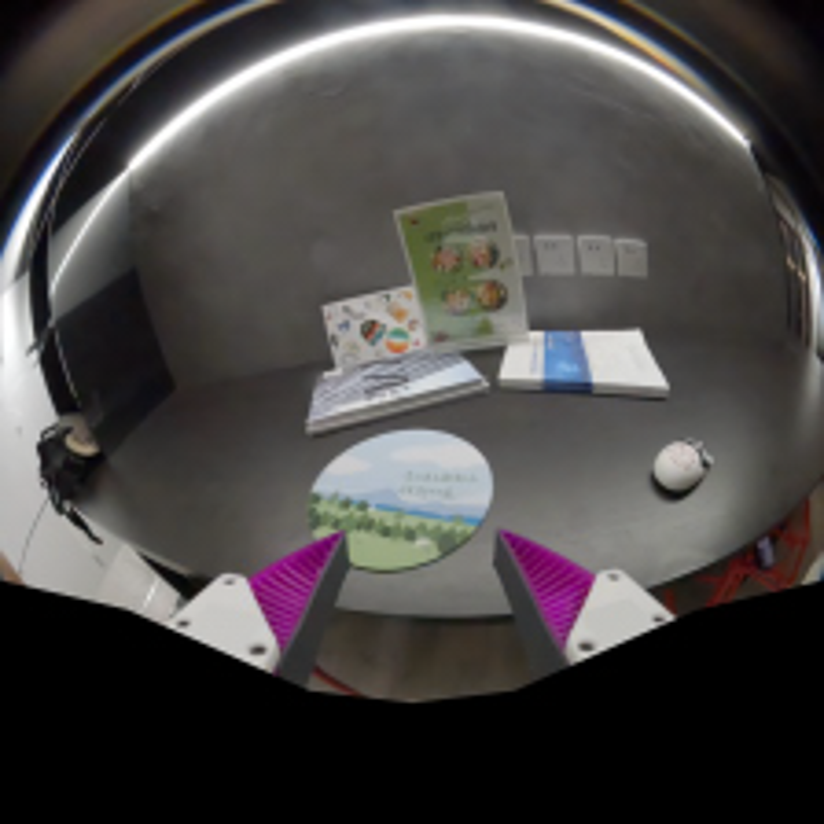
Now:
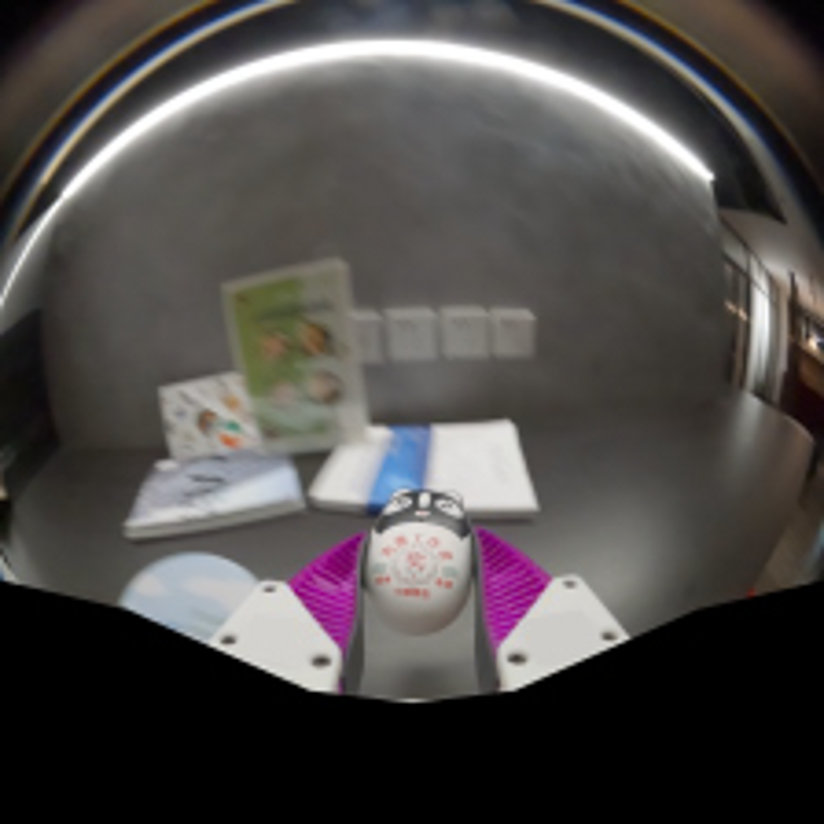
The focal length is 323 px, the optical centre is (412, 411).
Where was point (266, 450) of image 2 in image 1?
[433, 351]
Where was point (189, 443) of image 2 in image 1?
[354, 352]
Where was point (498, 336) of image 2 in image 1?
[620, 258]
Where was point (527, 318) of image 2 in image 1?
[640, 245]
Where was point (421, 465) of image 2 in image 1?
[579, 356]
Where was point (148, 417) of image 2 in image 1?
[300, 337]
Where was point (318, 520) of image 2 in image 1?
[499, 397]
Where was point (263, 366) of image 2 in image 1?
[435, 277]
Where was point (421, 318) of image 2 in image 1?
[561, 240]
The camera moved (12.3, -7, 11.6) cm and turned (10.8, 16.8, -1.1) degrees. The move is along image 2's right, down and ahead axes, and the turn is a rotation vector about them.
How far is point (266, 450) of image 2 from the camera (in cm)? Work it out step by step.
Match in image 1: (433, 351)
Lens distortion: too large to triangulate
Depth ≈ 54.9 cm
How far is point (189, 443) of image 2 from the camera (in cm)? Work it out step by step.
Match in image 1: (354, 352)
Lens distortion: too large to triangulate
Depth ≈ 53.2 cm
